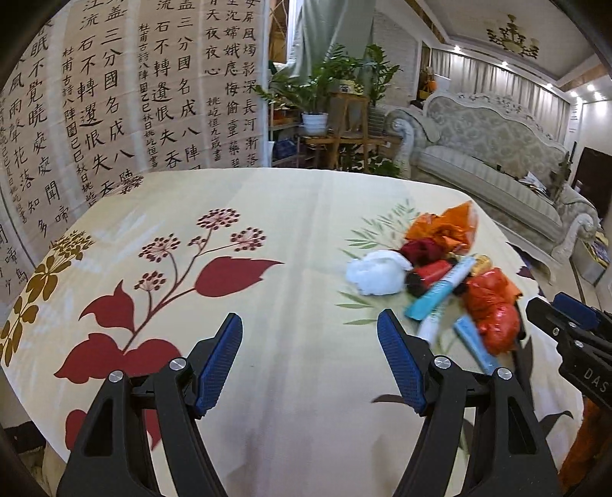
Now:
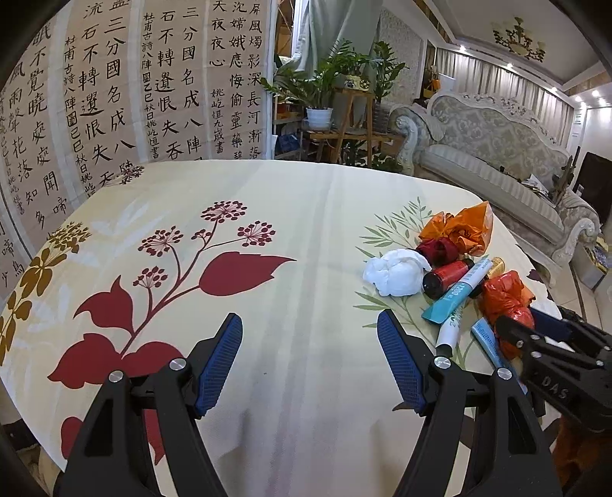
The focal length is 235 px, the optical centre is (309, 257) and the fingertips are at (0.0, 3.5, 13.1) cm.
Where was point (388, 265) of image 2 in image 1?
[369, 266]
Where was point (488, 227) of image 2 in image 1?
[472, 226]
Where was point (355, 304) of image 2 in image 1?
[337, 303]
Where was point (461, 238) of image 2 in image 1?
[444, 238]
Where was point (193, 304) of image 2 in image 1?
[189, 305]
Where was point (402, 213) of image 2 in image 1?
[389, 215]
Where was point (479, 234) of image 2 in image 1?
[463, 233]
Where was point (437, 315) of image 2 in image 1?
[417, 313]
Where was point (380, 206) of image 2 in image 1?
[367, 209]
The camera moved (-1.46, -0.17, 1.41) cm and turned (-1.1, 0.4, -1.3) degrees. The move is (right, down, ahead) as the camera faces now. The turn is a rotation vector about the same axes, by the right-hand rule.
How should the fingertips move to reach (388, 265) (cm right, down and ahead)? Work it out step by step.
In image 1: (369, 266)
Lens distortion: too large to triangulate
Depth ≈ 17.7 cm
Right of the camera ≈ 6.2 cm
Down from the camera ≈ 0.7 cm
From the fingertips = (right, down, depth) − fingertips = (6.2, 0.7, 17.7) − (0.0, 3.5, 13.1) = (6.2, -2.8, 4.6) cm
Between the fingers? no
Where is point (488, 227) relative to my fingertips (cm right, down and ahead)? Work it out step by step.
In image 1: (472, 226)
Lens distortion: too large to triangulate
Depth ≈ 19.9 cm
Right of the camera ≈ 19.4 cm
Down from the camera ≈ -3.2 cm
From the fingertips = (right, down, depth) − fingertips = (19.4, -3.2, 19.9) − (0.0, 3.5, 13.1) = (19.4, -6.7, 6.8) cm
Between the fingers? no
